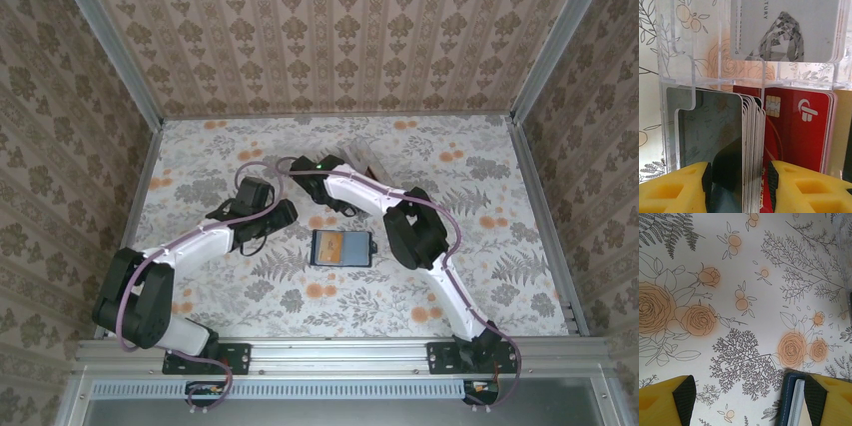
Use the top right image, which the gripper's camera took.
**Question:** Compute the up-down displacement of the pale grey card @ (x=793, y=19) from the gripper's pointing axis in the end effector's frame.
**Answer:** That's 2.7 in up, gripper frame.

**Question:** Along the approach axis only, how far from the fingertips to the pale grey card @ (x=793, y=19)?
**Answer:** About 0.6 in along the axis.

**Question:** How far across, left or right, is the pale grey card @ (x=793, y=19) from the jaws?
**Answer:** 0.9 in to the right to line up with the pale grey card @ (x=793, y=19).

